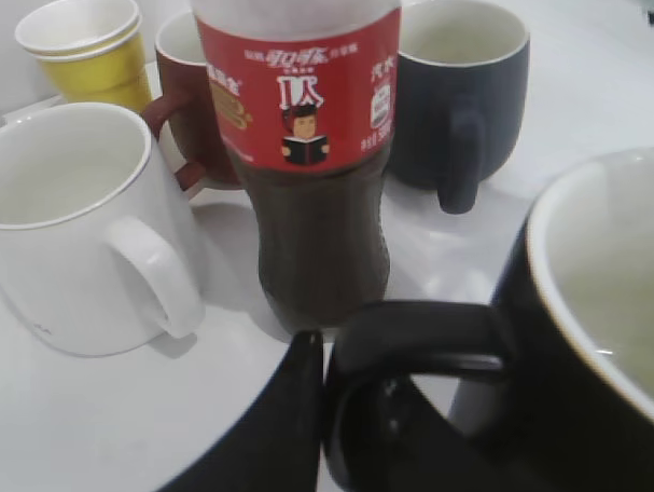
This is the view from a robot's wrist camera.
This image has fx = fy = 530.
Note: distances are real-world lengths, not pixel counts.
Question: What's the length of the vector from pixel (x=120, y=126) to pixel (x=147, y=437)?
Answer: The straight-line distance between pixel (x=120, y=126) and pixel (x=147, y=437) is 138 mm.

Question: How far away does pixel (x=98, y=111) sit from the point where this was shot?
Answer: The photo places pixel (x=98, y=111) at a depth of 247 mm.

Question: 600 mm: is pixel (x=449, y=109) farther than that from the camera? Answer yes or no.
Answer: no

